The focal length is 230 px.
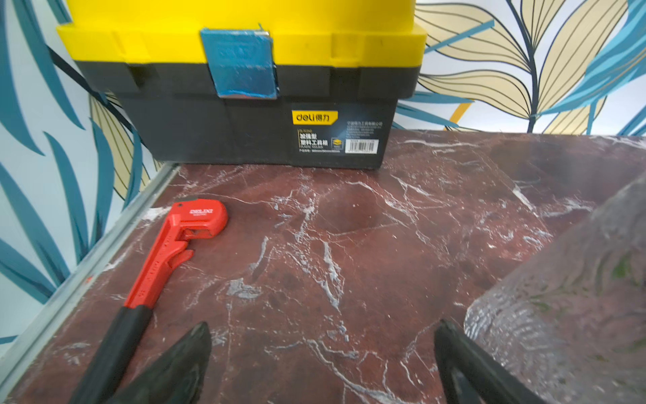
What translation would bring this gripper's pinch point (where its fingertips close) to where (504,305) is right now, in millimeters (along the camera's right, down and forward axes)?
(116, 12, 48)

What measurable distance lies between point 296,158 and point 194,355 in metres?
0.254

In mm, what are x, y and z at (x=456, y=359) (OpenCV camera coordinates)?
(47, 52, 80)

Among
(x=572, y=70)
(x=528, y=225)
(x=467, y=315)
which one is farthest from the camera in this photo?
(x=572, y=70)

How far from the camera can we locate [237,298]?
201 millimetres

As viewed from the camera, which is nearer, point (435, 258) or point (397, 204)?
point (435, 258)

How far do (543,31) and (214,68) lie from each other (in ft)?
1.551

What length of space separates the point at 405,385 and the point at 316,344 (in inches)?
2.68

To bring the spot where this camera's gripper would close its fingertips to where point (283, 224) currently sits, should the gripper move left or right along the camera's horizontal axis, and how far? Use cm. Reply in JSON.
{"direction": "left", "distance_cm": 4.5}

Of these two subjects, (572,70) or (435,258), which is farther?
(572,70)

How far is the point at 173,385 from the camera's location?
0.232ft

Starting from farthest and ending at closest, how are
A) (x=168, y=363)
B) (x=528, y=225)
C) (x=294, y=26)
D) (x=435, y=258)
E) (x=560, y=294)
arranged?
(x=528, y=225) → (x=435, y=258) → (x=294, y=26) → (x=560, y=294) → (x=168, y=363)

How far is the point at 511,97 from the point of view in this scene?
401 millimetres

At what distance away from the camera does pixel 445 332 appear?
3.42 inches

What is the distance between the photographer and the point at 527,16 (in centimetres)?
33.1

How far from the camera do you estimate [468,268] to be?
8.76 inches

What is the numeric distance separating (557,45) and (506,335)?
1.473 feet

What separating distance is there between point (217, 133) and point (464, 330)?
1.062ft

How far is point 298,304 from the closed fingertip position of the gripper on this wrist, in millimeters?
110

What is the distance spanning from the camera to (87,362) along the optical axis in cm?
16.9

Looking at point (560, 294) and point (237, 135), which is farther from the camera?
point (237, 135)

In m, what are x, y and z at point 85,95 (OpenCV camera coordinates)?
(-0.291, -0.122, 0.278)

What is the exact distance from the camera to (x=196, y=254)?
0.231m

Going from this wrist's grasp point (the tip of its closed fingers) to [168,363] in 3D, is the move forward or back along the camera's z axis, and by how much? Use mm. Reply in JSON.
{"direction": "back", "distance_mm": 25}

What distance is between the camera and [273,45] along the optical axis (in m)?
0.211

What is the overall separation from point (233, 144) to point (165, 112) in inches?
3.17

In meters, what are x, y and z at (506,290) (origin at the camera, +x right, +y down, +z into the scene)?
(0.120, 0.054, 0.147)
